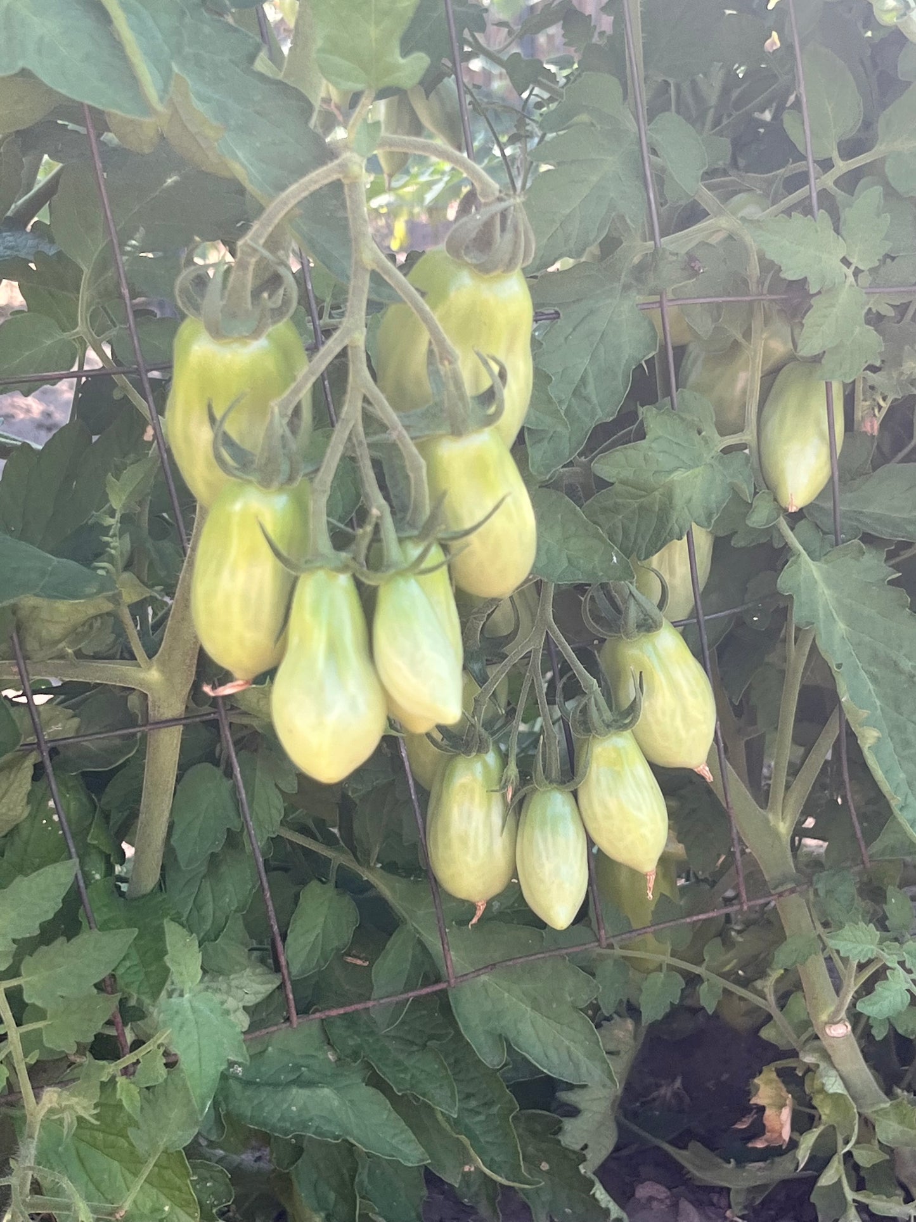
Measured across, the unripe tomato at [329, 681] comes to 2.7 cm.
The overall length of the unripe tomato at [329, 681] works out to 5.7 cm.
The tomato calyx at [494, 237] has a width of 2.5 cm.
